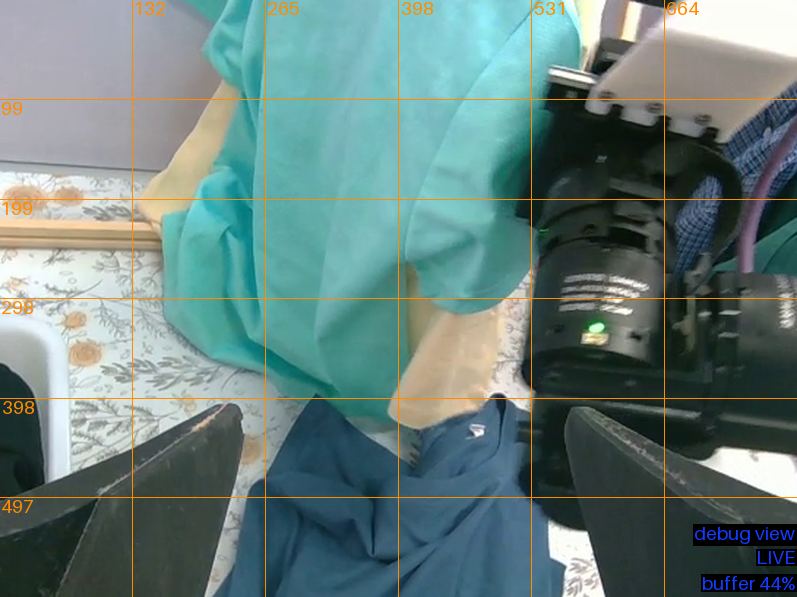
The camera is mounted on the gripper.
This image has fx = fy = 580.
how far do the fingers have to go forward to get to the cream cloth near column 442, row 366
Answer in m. 0.169
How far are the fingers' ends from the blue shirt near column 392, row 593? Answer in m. 0.370
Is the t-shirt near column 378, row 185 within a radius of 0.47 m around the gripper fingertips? yes
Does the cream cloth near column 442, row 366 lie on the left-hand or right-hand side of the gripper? right
